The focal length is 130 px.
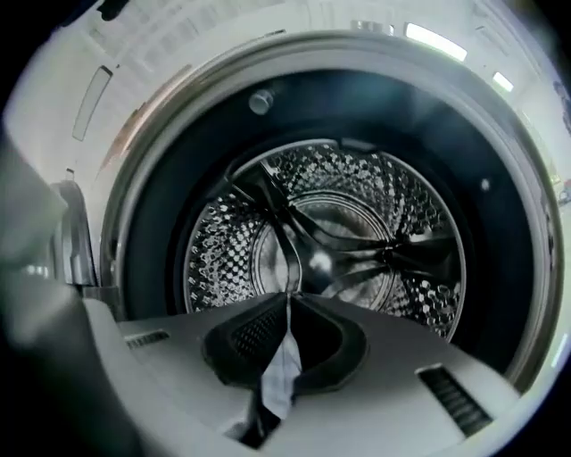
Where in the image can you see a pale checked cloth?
(283, 369)

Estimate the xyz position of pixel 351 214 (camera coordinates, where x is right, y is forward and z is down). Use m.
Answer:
(0.216, 0.452, -0.045)

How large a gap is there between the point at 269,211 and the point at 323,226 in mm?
204

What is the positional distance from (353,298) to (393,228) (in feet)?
0.852

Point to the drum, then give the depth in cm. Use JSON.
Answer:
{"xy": [358, 222], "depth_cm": 44.1}

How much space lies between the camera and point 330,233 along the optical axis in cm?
46.3

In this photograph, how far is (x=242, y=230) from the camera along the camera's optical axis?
43.9cm

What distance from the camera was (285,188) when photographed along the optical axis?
0.450 meters

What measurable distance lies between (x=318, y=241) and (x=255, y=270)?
266mm

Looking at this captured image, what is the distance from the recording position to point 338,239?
45.0cm

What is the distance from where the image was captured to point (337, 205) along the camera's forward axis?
0.470 meters

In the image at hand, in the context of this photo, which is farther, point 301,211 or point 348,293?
point 301,211

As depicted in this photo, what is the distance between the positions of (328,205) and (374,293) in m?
0.343

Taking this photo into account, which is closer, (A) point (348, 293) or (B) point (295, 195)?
(A) point (348, 293)

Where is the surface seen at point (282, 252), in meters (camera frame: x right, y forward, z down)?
(-0.028, 0.498, 0.092)

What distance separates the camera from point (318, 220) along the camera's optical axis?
481mm

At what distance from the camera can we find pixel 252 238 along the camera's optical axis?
1.633ft

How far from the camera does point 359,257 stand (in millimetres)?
421
